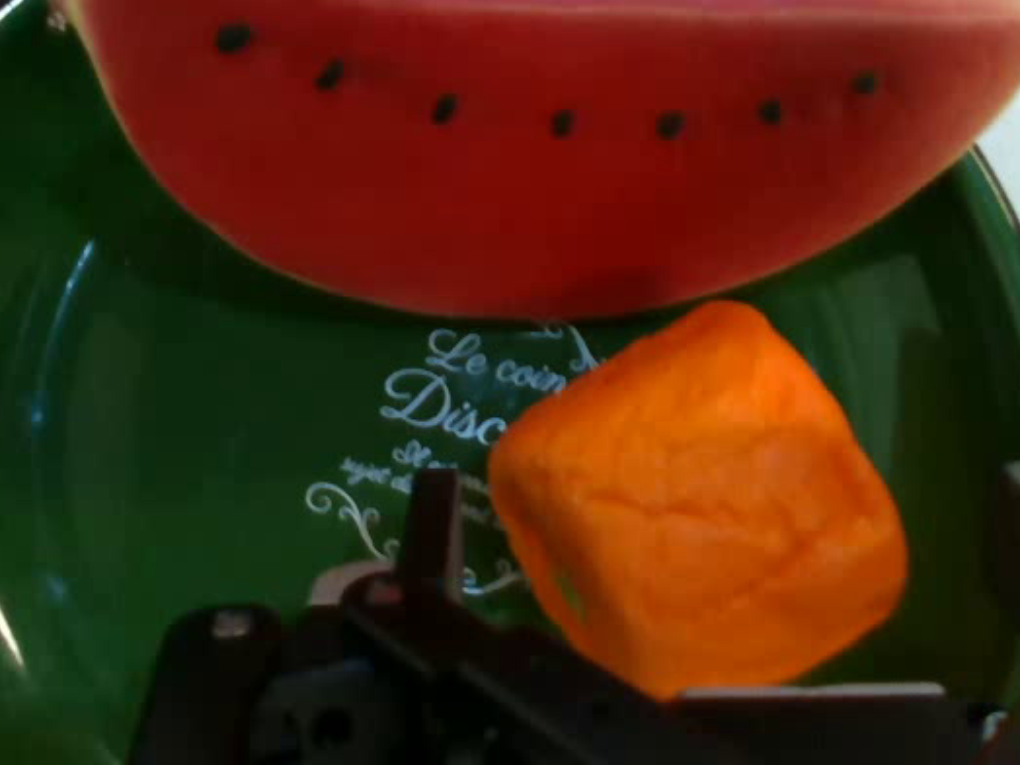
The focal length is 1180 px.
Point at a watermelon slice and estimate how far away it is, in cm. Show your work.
Position in the image: (457, 135)
Edge pixels: (112, 105), (950, 163)
Span in pixels = √((950 - 112)² + (163 - 105)²) = 840 px
Actual span ≈ 13.7 cm
Distance from the camera = focal length × actual span / span in pixels = 1180 × 13.7 / 840 = 19.2 cm
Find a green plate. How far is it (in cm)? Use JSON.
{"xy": [133, 428], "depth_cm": 22.4}
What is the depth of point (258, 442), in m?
0.227
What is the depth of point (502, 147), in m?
0.187
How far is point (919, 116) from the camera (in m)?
0.193
